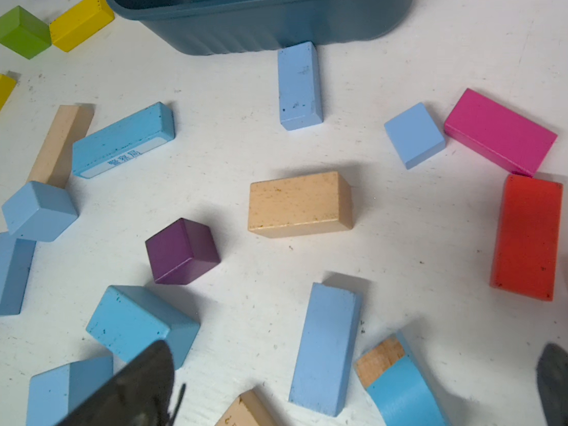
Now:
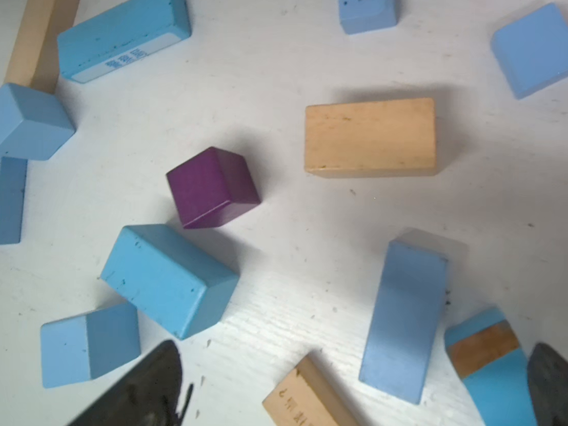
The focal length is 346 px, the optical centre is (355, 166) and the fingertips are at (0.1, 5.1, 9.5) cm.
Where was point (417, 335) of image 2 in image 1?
[332, 357]
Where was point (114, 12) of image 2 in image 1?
[118, 124]
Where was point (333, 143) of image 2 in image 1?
[269, 208]
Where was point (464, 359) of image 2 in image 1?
[366, 371]
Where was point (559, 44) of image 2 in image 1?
[426, 129]
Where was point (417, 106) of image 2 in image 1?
[326, 178]
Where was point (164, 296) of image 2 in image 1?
[135, 340]
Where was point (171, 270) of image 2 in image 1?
[142, 318]
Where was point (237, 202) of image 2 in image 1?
[199, 260]
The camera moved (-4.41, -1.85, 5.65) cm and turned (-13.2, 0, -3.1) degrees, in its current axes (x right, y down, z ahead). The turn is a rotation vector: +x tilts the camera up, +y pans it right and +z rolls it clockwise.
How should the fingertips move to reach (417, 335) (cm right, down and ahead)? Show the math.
Same point in image 1: (332, 357)
Lens distortion: small
With the camera's turn undone = (332, 357) rotated by (13.2, 0, 3.1) degrees = (327, 262)
Disparity in x = 327 − 417 = -90 px
Pixels from centre = 327 − 355 = -28 px
Depth = (focal length × move right − pixels from centre × move ahead) / disparity = (346 × (-4.41) − (-28) × 5.65) / (-90) = (-1525.86 − (-158.2)) / (-90) = -1367.66 / (-90) = 15.2 cm
Right of the camera ≈ 2.7 cm
Down from the camera ≈ 6.9 cm
From the fingertips = (right, down, depth) − fingertips = (2.7, 6.9, 15.2) − (0.1, 5.1, 9.5) = (2.6, 1.8, 5.7) cm
Between the fingers? no
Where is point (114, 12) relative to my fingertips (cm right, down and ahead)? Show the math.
Same point in image 1: (118, 124)
Lens distortion: small, but non-square pixels can throw off triangulation
Depth ≈ 21.5 cm
Right of the camera ≈ -15.1 cm
Down from the camera ≈ -9.0 cm
From the fingertips = (right, down, depth) − fingertips = (-15.1, -9.0, 21.5) − (0.1, 5.1, 9.5) = (-15.2, -14.1, 12.0) cm
Between the fingers? no
